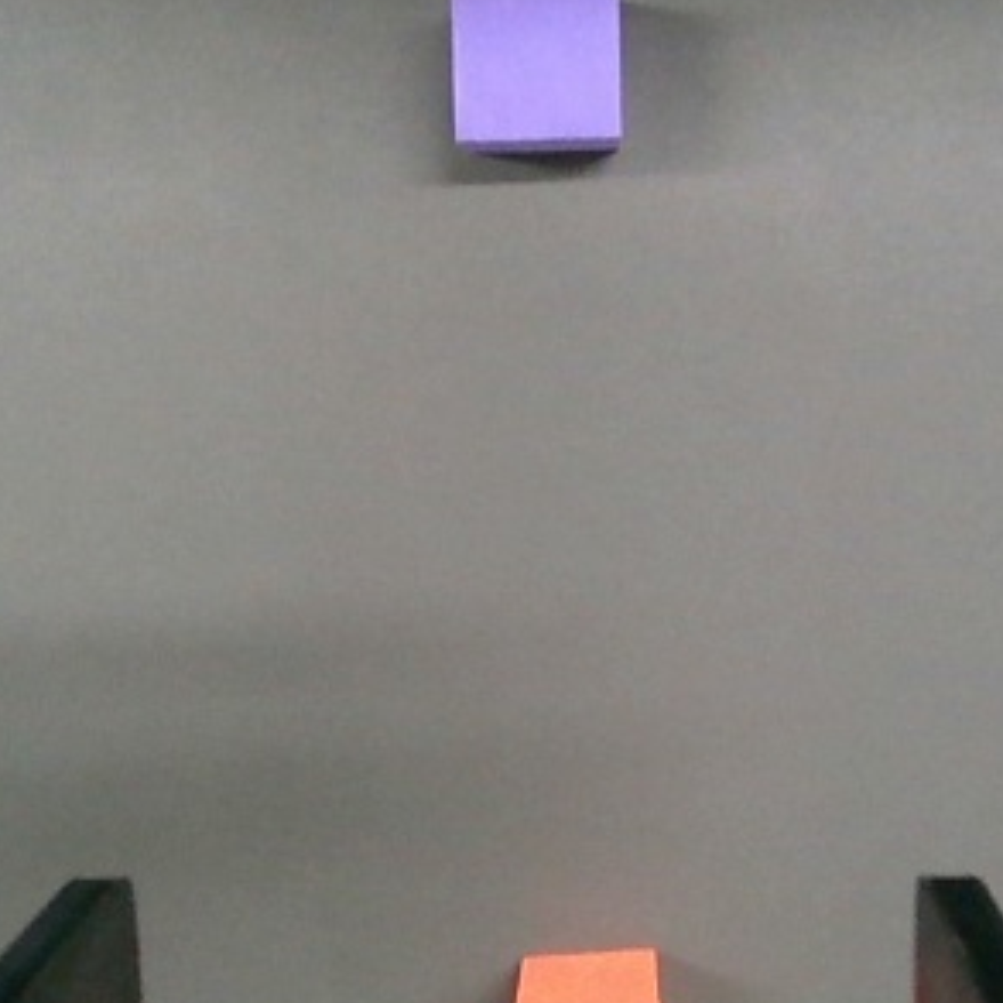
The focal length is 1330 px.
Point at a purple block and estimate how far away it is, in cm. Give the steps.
Pixel: (535, 39)
Endpoints: (453, 61), (617, 61)
Apparent size = 617 − 453 = 164 px
Real size ≈ 6.1 cm
Distance = focal length × real size ÷ apparent size = 1330 × 6.1 ÷ 164 = 49.5 cm
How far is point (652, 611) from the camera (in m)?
0.57
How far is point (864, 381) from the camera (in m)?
0.56
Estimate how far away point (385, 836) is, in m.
0.59
